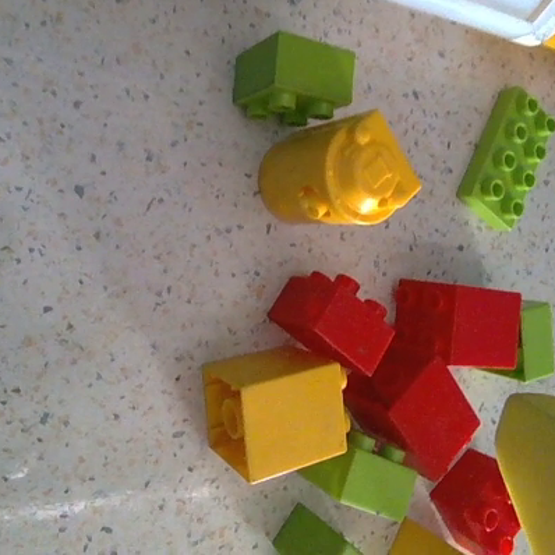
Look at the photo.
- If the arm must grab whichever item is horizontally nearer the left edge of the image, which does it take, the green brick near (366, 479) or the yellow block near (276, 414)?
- The yellow block
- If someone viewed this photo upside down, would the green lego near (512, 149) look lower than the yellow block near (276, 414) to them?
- Yes
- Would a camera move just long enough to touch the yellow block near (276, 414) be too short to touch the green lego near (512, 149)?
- Yes
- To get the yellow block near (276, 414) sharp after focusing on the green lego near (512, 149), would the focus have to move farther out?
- No
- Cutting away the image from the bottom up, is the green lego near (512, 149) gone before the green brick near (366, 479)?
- No
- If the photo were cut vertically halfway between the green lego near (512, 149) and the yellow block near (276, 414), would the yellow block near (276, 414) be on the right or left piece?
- Left
